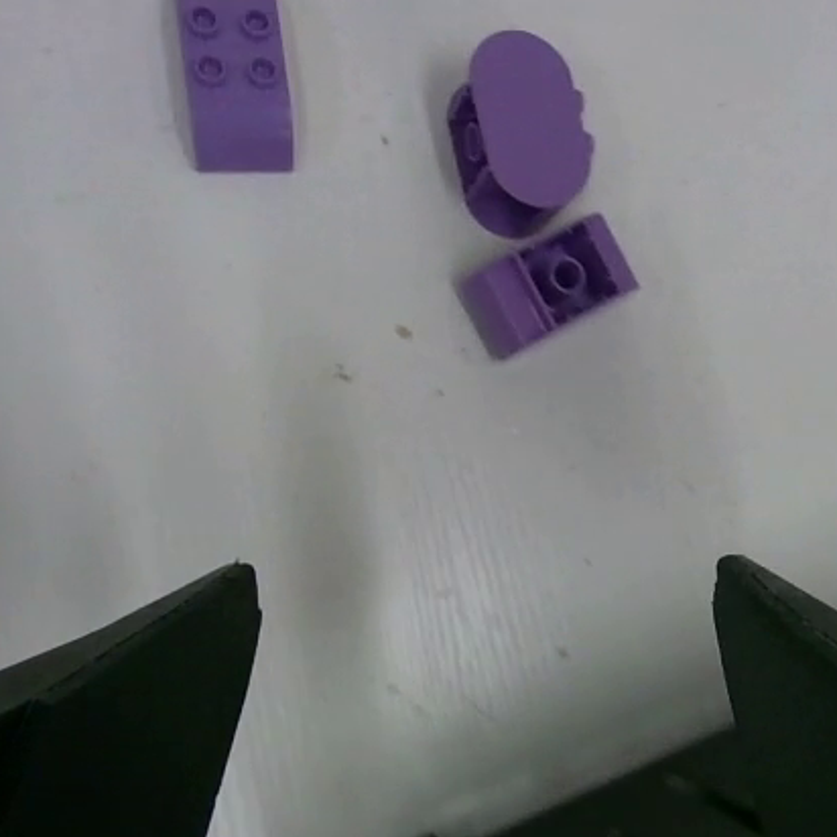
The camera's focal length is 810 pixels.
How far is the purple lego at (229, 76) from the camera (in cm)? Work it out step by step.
Physical size ≈ 3.1 cm
Edge pixels: (185, 82), (286, 69)
Size in the image = √((286 - 185)² + (82 - 69)²) = 102 px
Depth = focal length · physical size / size in the image = 810 · 3.1 / 102 = 24.6 cm
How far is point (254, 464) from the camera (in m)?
0.264
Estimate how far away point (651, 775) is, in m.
0.273
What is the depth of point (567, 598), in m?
0.297
